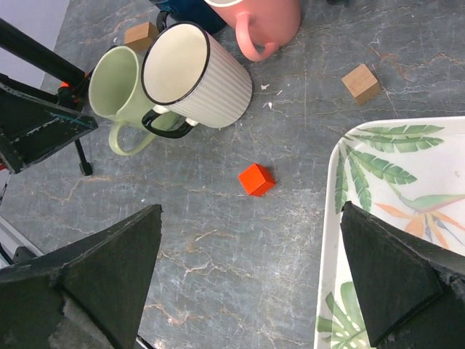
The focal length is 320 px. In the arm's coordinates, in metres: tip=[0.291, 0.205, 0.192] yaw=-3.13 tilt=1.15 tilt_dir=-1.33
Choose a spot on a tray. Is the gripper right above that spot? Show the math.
Tray: pixel (458, 177)
Spot straight below the gripper: (338, 226)
Gap right in the picture ≈ 0.104 m
Gap up in the picture ≈ 0.038 m
Picture right, in the arm's axes = (cos(yaw), sin(yaw)) = (cos(-3.13), sin(-3.13)) = (-1.000, -0.012)
Picture up, in the arm's axes = (-sin(yaw), cos(yaw)) = (0.012, -1.000)
Move = gap right × picture right + gap up × picture up = 0.104 × (-1.000, -0.012) + 0.038 × (0.012, -1.000) = (-0.104, -0.039) m
Target = tip + move = (0.291, 0.205) + (-0.104, -0.039) = (0.187, 0.166) m
Length of the move = √((-0.104)² + (-0.039)²) = 0.111 m
Lined up (within 0.02 m)? 0.111 ≥ 0.02, so no
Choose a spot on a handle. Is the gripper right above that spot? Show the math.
Handle: pixel (254, 56)
Spot straight below the gripper: (338, 226)
Gap right in the picture ≈ -0.054 m
Gap up in the picture ≈ 0.161 m
Picture right, in the arm's axes = (cos(yaw), sin(yaw)) = (cos(-3.13), sin(-3.13)) = (-1.000, -0.012)
Picture up, in the arm's axes = (-sin(yaw), cos(yaw)) = (0.012, -1.000)
Move = gap right × picture right + gap up × picture up = -0.054 × (-1.000, -0.012) + 0.161 × (0.012, -1.000) = (0.056, -0.160) m
Target = tip + move = (0.291, 0.205) + (0.056, -0.160) = (0.347, 0.045) m
Length of the move = √(0.056² + (-0.160)²) = 0.170 m
Lined up (within 0.02 m)? 0.170 ≥ 0.02, so no
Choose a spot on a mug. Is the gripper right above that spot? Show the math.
Mug: pixel (113, 80)
Spot straight below the gripper: (338, 226)
Gap right in the picture ≈ -0.262 m
Gap up in the picture ≈ 0.191 m
Picture right, in the arm's axes = (cos(yaw), sin(yaw)) = (cos(-3.13), sin(-3.13)) = (-1.000, -0.012)
Picture up, in the arm's axes = (-sin(yaw), cos(yaw)) = (0.012, -1.000)
Move = gap right × picture right + gap up × picture up = -0.262 × (-1.000, -0.012) + 0.191 × (0.012, -1.000) = (0.264, -0.188) m
Target = tip + move = (0.291, 0.205) + (0.264, -0.188) = (0.555, 0.017) m
Length of the move = √(0.264² + (-0.188)²) = 0.324 m
Lined up (within 0.02 m)? 0.324 ≥ 0.02, so no
